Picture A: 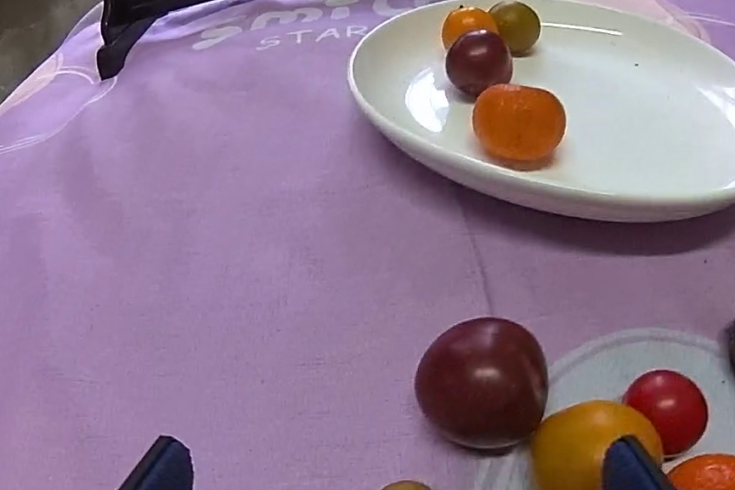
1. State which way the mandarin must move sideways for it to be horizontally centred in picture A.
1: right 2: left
2
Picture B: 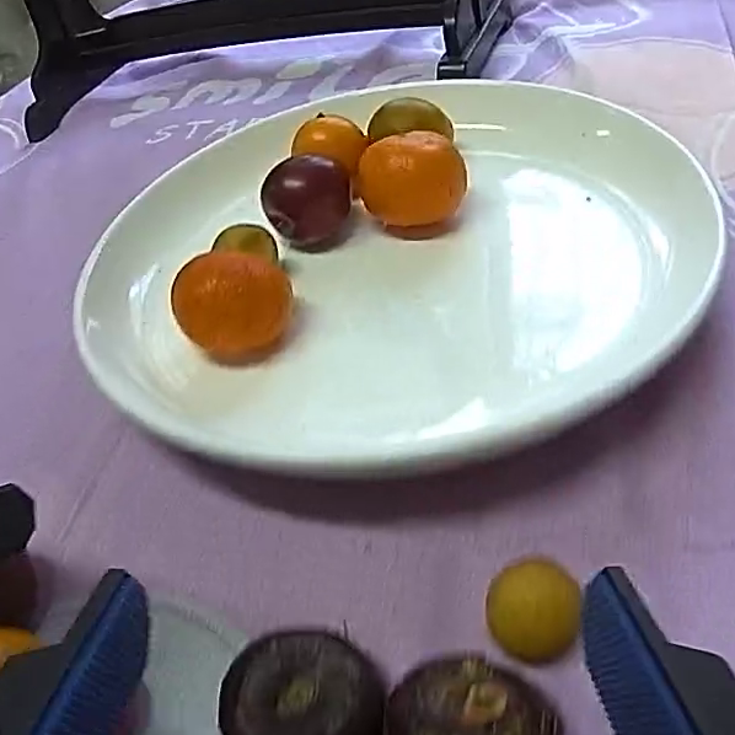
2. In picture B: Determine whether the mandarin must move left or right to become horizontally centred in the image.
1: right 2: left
1
